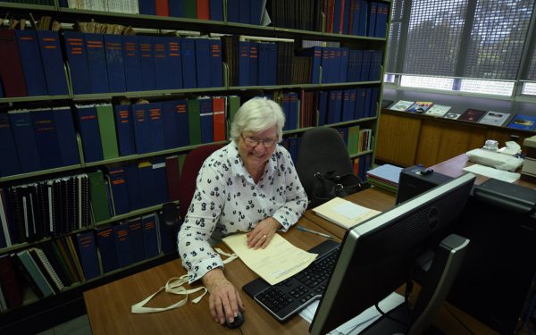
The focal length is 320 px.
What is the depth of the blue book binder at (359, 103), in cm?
338.6
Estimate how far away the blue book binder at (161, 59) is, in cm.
201.6
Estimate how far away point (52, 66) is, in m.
1.690
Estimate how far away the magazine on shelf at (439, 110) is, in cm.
406.6
